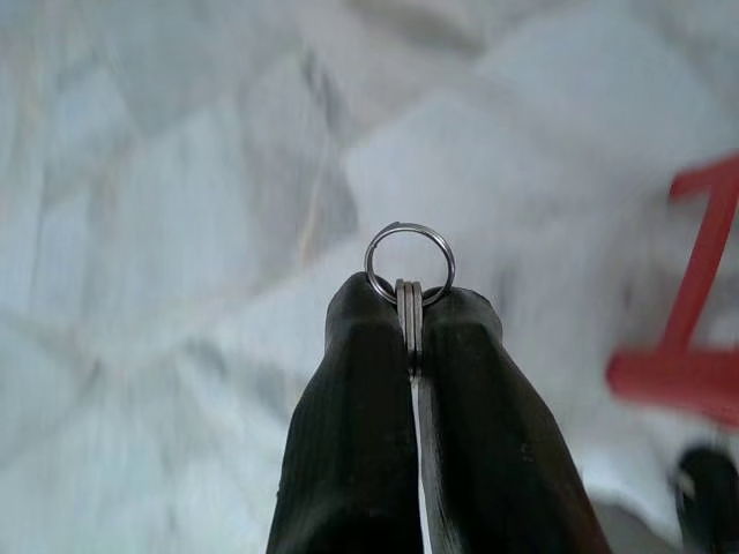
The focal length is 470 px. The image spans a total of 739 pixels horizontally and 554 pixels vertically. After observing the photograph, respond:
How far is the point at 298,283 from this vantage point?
2.353 feet

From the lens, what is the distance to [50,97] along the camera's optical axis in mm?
833

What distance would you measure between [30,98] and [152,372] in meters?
0.550

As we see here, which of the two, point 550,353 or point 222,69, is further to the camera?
point 222,69

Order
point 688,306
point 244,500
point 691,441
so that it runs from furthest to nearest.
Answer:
point 244,500 > point 691,441 > point 688,306

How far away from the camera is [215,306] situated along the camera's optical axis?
74.4cm

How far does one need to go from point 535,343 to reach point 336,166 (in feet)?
1.302

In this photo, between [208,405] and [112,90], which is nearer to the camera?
[208,405]

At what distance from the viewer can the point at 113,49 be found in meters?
0.827

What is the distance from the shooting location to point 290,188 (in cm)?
74.4

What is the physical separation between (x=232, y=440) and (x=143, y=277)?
311mm

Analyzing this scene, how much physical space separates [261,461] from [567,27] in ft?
2.746

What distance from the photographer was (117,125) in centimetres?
81.4

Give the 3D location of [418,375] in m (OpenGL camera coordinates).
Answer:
(0.007, -0.017, -0.078)

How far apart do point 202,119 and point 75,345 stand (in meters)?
0.443

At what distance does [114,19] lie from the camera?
32.77 inches

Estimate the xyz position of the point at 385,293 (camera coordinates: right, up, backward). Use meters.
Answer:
(0.002, -0.004, -0.092)

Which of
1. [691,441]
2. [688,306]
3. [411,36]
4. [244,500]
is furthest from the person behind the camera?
[411,36]

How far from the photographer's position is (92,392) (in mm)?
773

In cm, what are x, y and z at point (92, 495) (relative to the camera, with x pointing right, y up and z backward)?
(-45.6, -35.7, -74.7)

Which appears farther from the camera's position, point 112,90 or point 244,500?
point 112,90

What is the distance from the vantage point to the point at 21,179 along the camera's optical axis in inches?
32.69

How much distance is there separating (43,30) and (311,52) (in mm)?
506
